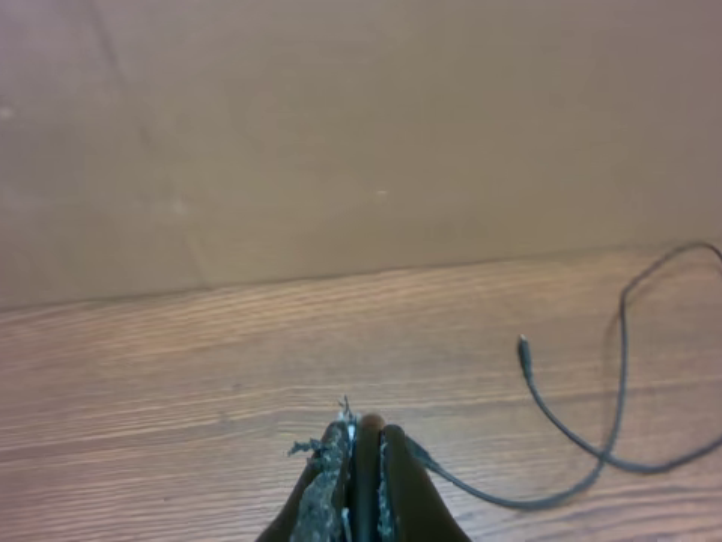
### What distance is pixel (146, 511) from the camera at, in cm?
39.4

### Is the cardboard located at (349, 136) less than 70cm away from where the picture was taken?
yes

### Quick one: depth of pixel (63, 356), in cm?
50.0

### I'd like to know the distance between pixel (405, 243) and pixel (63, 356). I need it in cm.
36.7

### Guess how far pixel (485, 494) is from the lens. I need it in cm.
38.3

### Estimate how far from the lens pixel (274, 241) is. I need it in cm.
50.4

